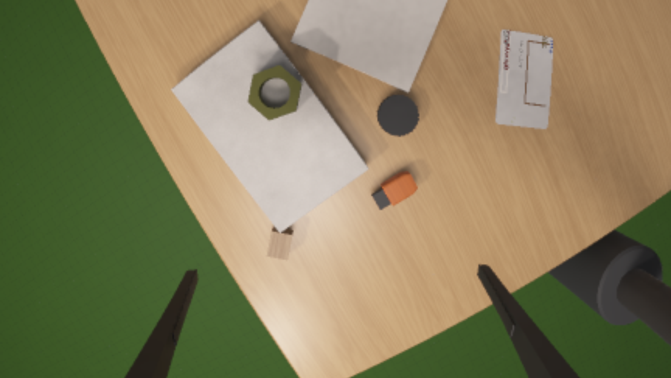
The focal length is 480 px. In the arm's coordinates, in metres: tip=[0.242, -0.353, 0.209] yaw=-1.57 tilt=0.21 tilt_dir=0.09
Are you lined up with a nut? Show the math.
Nut: pixel (257, 87)
Going straight down, the gripper lands at: (325, 164)
Error right in the image ≈ -0.052 m
Error up in the image ≈ 0.063 m
Image right, in the arm's axes = (cos(yaw), sin(yaw)) = (cos(-1.57), sin(-1.57)) = (0.001, -1.000)
Image up, in the arm's axes = (-sin(yaw), cos(yaw)) = (1.000, 0.001)
Move = error right × image right + error up × image up = -0.052 × (0.001, -1.000) + 0.063 × (1.000, 0.001) = (0.063, 0.052) m
Goal = tip + move = (0.242, -0.353) + (0.063, 0.052) = (0.305, -0.301) m
Length of the move = √(0.063² + 0.052²) = 0.082 m
Lined up (within 0.02 m)? 0.082 ≥ 0.02, so no
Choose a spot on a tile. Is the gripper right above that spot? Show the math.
Tile: pixel (373, 11)
Going straight down, the gripper lands at: (325, 164)
Error right in the image ≈ 0.043 m
Error up in the image ≈ 0.128 m
Image right, in the arm's axes = (cos(yaw), sin(yaw)) = (cos(-1.57), sin(-1.57)) = (0.001, -1.000)
Image up, in the arm's axes = (-sin(yaw), cos(yaw)) = (1.000, 0.001)
Move = error right × image right + error up × image up = 0.043 × (0.001, -1.000) + 0.128 × (1.000, 0.001) = (0.128, -0.043) m
Goal = tip + move = (0.242, -0.353) + (0.128, -0.043) = (0.370, -0.396) m
Length of the move = √(0.128² + (-0.043)²) = 0.135 m
Lined up (within 0.02 m)? 0.135 ≥ 0.02, so no
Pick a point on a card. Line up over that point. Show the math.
Card: pixel (524, 80)
Going straight down, the gripper lands at: (325, 164)
Error right in the image ≈ 0.182 m
Error up in the image ≈ 0.074 m
Image right, in the arm's axes = (cos(yaw), sin(yaw)) = (cos(-1.57), sin(-1.57)) = (0.001, -1.000)
Image up, in the arm's axes = (-sin(yaw), cos(yaw)) = (1.000, 0.001)
Move = error right × image right + error up × image up = 0.182 × (0.001, -1.000) + 0.074 × (1.000, 0.001) = (0.074, -0.182) m
Goal = tip + move = (0.242, -0.353) + (0.074, -0.182) = (0.316, -0.535) m
Length of the move = √(0.074² + (-0.182)²) = 0.196 m
Lined up before the move (within 0.02 m)? 0.196 ≥ 0.02, so no
